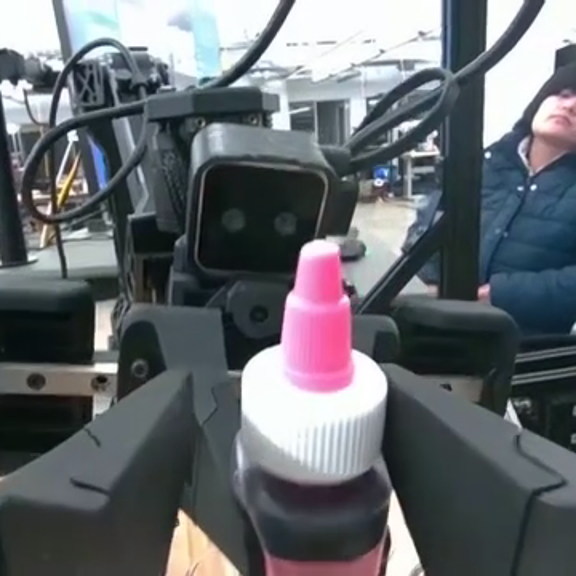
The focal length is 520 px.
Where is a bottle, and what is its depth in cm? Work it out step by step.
Location: (311, 482)
Edges: (242, 408), (384, 408)
Span in pixels = 384 − 242 = 142 px
True span ≈ 2.5 cm
Distance = focal length × true span / span in pixels = 520 × 2.5 / 142 = 9.2 cm
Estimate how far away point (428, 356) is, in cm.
19.1
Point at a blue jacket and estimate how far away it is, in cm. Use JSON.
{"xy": [557, 213], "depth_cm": 114.9}
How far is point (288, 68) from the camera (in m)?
4.161
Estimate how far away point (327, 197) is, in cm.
17.6
